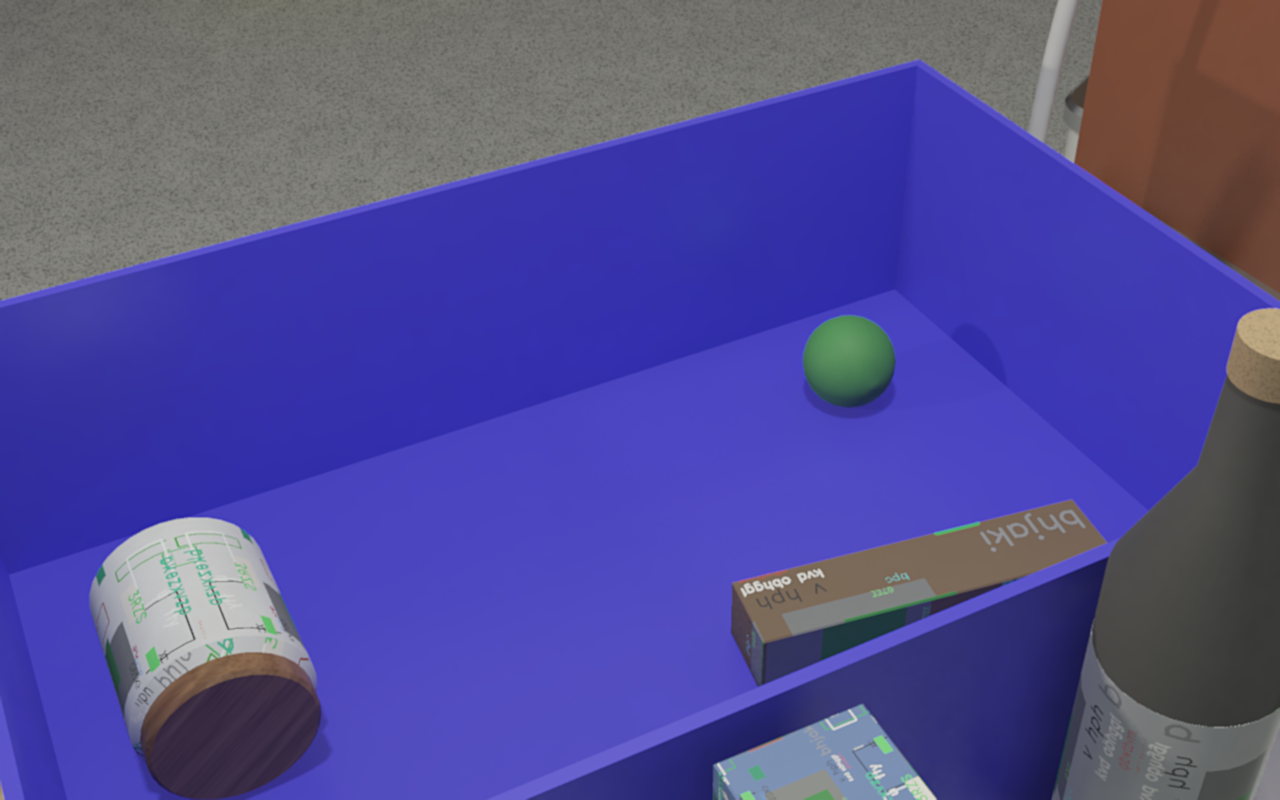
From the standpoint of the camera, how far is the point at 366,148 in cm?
252.3

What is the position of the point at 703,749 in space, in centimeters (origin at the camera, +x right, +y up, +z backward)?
(2.3, -12.6, -55.7)

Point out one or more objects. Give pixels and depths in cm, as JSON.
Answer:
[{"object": "box", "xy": [894, 586], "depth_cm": 78.0}, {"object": "jar", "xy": [204, 659], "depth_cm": 69.0}]

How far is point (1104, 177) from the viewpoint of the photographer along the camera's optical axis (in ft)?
3.81

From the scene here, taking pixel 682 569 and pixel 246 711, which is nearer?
pixel 246 711

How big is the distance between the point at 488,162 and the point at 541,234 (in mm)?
1623

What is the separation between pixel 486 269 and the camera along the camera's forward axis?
888 mm

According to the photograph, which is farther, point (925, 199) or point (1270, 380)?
point (925, 199)

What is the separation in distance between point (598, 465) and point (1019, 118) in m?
1.84

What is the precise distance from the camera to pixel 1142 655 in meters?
0.56

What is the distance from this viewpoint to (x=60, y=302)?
778 mm

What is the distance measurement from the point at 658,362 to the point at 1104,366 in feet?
0.91

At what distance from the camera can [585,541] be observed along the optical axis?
34.09 inches

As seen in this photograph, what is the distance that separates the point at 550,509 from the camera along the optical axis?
0.89m

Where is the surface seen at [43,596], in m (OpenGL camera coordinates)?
(-0.325, -0.107, -0.840)

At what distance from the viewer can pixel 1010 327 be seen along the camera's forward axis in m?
0.94

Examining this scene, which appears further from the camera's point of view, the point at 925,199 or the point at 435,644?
the point at 925,199

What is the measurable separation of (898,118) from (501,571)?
1.252 ft
